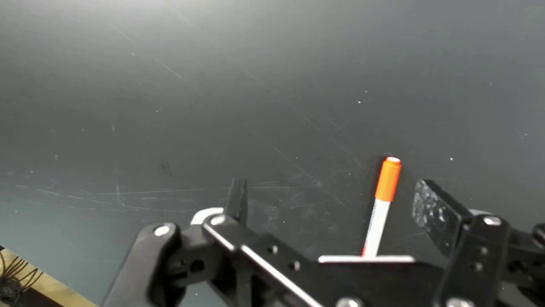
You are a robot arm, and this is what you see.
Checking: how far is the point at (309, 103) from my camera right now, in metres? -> ~0.357 metres
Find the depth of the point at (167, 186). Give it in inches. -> ~16.4 inches
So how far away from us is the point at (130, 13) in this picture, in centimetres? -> ~36.1 centimetres
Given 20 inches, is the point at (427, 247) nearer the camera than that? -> yes
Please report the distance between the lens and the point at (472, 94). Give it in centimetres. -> ~32.9 centimetres
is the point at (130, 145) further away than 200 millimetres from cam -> yes
